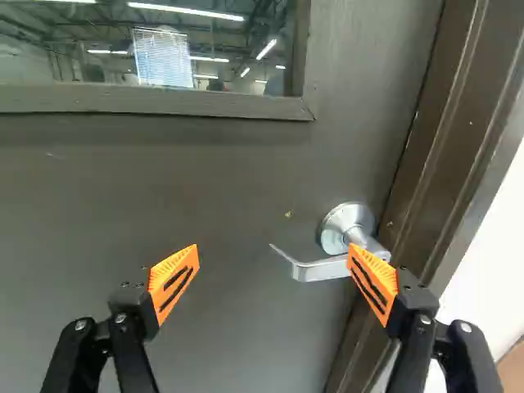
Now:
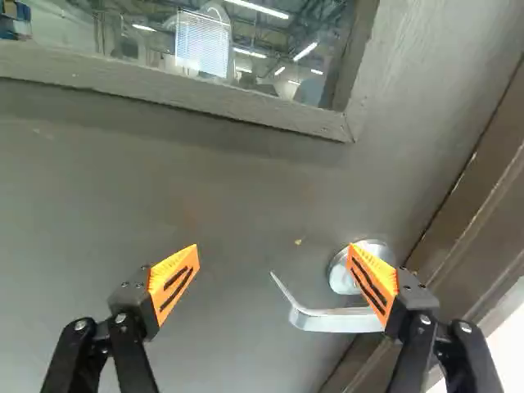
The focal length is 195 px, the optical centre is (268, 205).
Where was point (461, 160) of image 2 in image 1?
[407, 120]
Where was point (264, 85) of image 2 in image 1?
[232, 88]
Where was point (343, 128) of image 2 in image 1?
[304, 110]
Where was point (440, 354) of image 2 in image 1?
on the gripper
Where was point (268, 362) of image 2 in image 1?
[283, 334]
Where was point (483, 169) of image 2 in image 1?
[424, 124]
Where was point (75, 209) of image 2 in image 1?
[90, 218]
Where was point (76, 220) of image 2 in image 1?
[92, 228]
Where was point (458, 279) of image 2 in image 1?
[424, 219]
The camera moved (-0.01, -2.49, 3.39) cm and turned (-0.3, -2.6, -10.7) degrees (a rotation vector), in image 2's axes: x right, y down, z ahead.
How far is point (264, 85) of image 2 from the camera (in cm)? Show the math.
Same point in image 1: (232, 88)
Lens distortion: small
Without the rotation = (232, 88) rotated by (0.3, 2.6, 10.7) degrees = (263, 83)
Parallax in y = 83 - 85 = -2 px, too small to triangulate
Depth by eye ≈ 16.1 cm
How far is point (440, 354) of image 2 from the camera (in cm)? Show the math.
Same point in image 1: it moves with the camera, so can't triangulate
Depth by eye ≈ 10.3 cm
